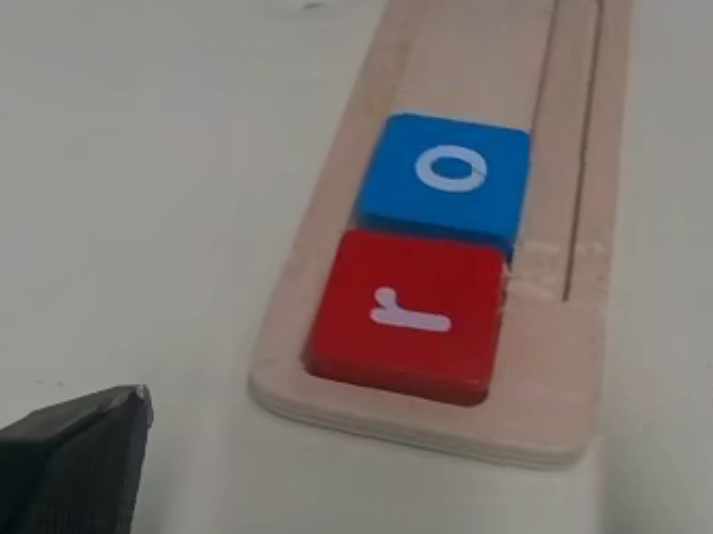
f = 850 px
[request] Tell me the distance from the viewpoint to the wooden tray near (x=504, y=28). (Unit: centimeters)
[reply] 21.0 centimeters.
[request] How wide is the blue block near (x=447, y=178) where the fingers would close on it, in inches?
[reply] 1.2 inches.
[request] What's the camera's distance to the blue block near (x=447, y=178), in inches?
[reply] 6.6 inches.
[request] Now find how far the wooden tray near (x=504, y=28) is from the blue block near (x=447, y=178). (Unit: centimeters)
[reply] 6.4 centimeters.
